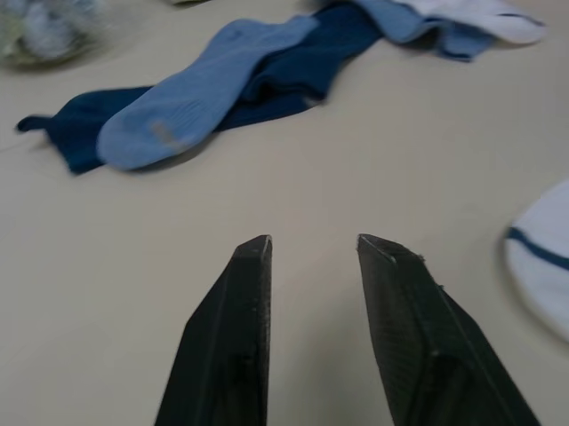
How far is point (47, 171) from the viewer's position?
216 millimetres

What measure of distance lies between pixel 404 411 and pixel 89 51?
15.05 inches

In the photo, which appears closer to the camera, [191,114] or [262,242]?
[262,242]

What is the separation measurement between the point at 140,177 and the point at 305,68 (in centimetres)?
13.5

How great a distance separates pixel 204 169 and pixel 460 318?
172 millimetres

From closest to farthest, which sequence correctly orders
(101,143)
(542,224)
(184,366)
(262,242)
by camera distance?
(184,366), (262,242), (542,224), (101,143)

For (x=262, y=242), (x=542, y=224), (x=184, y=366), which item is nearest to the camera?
(x=184, y=366)

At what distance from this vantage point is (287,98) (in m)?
0.242

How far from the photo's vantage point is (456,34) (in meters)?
0.286

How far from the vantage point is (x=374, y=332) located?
0.084 metres

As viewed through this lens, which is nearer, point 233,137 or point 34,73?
point 233,137

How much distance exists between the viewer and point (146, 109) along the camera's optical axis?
8.74 inches

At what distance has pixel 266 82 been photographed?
23.9cm

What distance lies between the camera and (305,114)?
24.1 cm

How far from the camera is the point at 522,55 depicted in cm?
27.2

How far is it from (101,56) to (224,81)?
165mm

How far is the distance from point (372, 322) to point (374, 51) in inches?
10.84

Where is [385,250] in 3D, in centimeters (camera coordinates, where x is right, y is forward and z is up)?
(2.3, 8.0, -0.9)

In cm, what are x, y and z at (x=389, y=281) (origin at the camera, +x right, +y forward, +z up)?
(2.2, 7.3, -1.5)

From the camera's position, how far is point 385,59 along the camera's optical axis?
28.7cm

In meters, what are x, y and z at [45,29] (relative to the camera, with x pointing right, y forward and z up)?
(-0.193, 0.282, 0.147)

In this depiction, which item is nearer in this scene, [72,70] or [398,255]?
[398,255]

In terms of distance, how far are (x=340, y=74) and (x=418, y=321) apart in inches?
9.88
